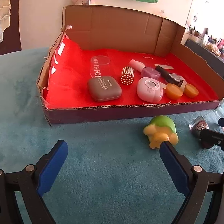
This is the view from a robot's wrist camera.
Edge to edge, the studded gold cylinder at column 127, row 76 spans 0.023 m.
Comparing how far the cardboard tray at column 130, row 113 and the studded gold cylinder at column 127, row 76 are from the camera, the nearer is the cardboard tray.
Comparing the green toy at column 161, row 130 with the white compact at column 150, row 90, the nearer to the camera is the green toy.
In camera coordinates, the teal blanket at column 12, row 110 has a depth of 0.154 m.
The z-distance from the camera to the grey case at column 105, row 89 is 0.186 m.
